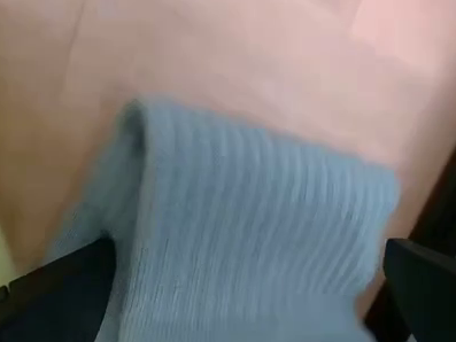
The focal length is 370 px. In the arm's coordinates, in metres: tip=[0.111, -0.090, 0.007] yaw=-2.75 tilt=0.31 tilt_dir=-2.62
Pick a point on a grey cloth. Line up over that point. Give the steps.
Grey cloth: pixel (244, 211)
Going straight down, the gripper lands at: (234, 239)
Gap right in the picture ≈ 0.003 m
Gap up in the picture ≈ 0.010 m
Picture right, in the arm's axes = (cos(yaw), sin(yaw)) = (cos(-2.75), sin(-2.75)) = (-0.924, -0.382)
Picture up, in the arm's axes = (-sin(yaw), cos(yaw)) = (0.382, -0.924)
Move = gap right × picture right + gap up × picture up = 0.003 × (-0.924, -0.382) + 0.010 × (0.382, -0.924) = (0.001, -0.010) m
Target = tip + move = (0.111, -0.090) + (0.001, -0.010) = (0.112, -0.100) m
Distance to move = √(0.001² + (-0.010)²) = 0.010 m
Lined up before the move (within 0.02 m)? 0.010 < 0.02, so yes
